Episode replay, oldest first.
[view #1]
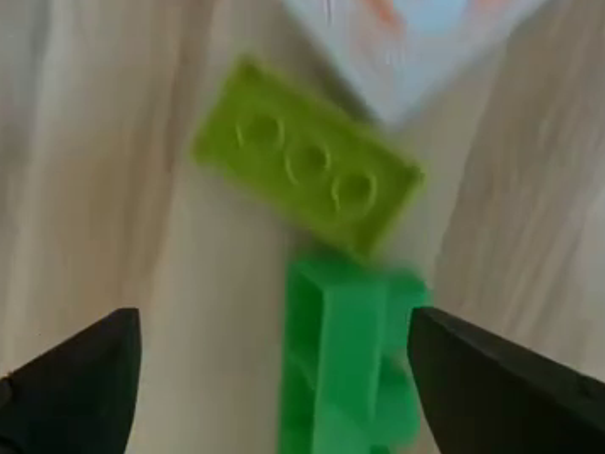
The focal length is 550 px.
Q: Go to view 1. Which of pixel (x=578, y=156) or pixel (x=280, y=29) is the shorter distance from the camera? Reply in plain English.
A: Comparing pixel (x=578, y=156) with pixel (x=280, y=29), the nearer to the camera is pixel (x=280, y=29).
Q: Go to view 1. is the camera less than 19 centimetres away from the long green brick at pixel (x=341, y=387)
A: yes
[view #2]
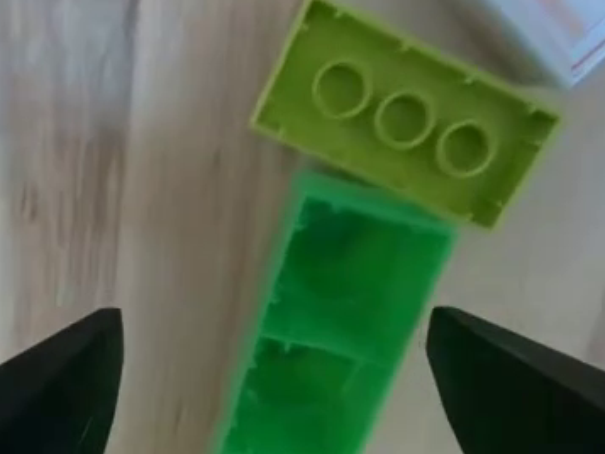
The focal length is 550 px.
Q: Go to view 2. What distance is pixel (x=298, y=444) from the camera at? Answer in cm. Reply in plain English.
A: The camera's distance to pixel (x=298, y=444) comes out to 13.7 centimetres.
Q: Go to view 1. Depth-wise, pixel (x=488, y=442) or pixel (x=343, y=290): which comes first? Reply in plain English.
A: Looking at pixel (x=488, y=442) and pixel (x=343, y=290), what sits nearer the lens is pixel (x=488, y=442).
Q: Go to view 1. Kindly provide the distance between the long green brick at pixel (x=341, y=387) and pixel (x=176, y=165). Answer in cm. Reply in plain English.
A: Between the long green brick at pixel (x=341, y=387) and pixel (x=176, y=165), the distance is 8.0 centimetres.
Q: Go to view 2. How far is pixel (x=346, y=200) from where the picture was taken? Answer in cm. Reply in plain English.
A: From the lens, pixel (x=346, y=200) is about 12.9 centimetres away.
